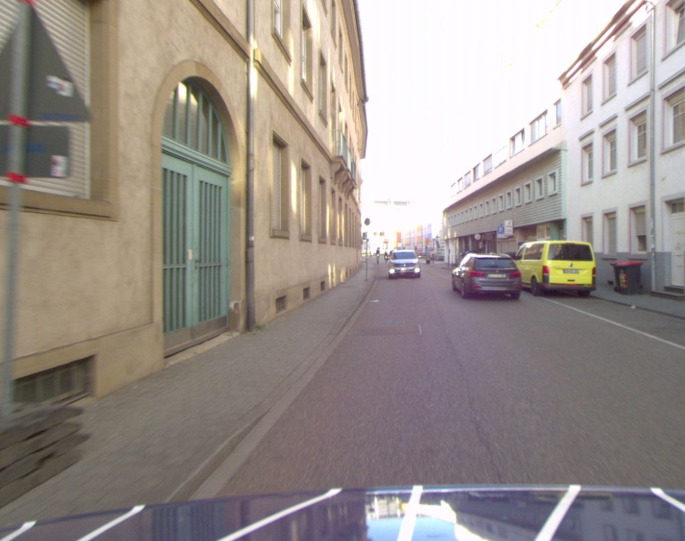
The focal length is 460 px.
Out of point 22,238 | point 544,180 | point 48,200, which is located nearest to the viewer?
point 48,200

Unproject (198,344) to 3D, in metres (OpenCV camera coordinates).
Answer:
(-2.12, 1.12, 7.66)

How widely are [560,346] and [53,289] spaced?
7025 mm

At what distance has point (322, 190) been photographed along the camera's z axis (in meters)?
16.8

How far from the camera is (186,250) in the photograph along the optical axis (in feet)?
23.6

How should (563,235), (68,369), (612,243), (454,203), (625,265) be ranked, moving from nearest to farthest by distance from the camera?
(68,369), (625,265), (612,243), (563,235), (454,203)

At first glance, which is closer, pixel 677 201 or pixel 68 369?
pixel 68 369

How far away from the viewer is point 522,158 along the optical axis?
2714 centimetres

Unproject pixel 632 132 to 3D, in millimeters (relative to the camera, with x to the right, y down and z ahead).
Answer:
(10071, -4788, 14514)

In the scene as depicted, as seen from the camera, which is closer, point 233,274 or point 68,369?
point 68,369

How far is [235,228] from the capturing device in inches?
333

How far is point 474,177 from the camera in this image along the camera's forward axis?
41.1 m

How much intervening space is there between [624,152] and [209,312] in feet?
48.8

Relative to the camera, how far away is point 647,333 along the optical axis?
860 cm

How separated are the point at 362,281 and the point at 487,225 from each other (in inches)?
661

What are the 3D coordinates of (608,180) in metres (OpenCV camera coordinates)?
(10.26, -3.47, 16.34)

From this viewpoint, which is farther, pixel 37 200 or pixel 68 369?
pixel 68 369

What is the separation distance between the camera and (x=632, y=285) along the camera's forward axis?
13.6m

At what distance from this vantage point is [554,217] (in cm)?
2187

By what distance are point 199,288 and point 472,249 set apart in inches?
1487

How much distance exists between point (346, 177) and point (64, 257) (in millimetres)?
16840

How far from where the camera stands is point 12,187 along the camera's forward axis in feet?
10.4

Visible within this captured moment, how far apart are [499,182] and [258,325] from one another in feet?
88.5
